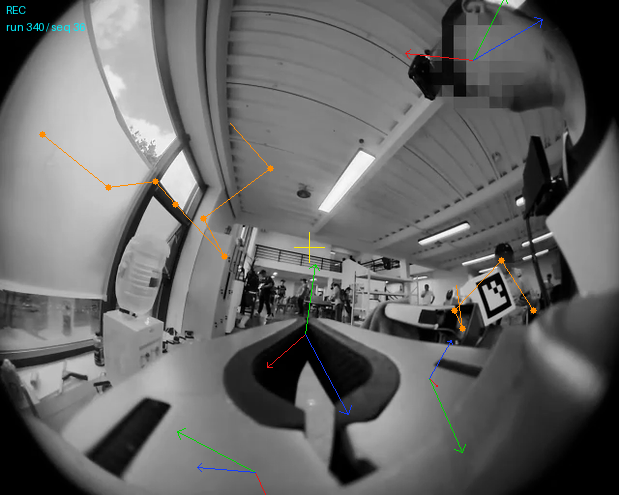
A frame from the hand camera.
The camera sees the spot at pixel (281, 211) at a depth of 3.15 m.
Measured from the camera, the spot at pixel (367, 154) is 1.23 m away.
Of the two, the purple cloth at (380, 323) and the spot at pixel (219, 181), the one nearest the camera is the purple cloth at (380, 323).
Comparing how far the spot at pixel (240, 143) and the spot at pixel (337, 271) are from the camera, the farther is the spot at pixel (337, 271).
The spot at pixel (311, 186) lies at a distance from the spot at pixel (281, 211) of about 1.09 m.
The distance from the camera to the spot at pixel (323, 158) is 1.74 m.
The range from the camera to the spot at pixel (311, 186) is 2.29 m.
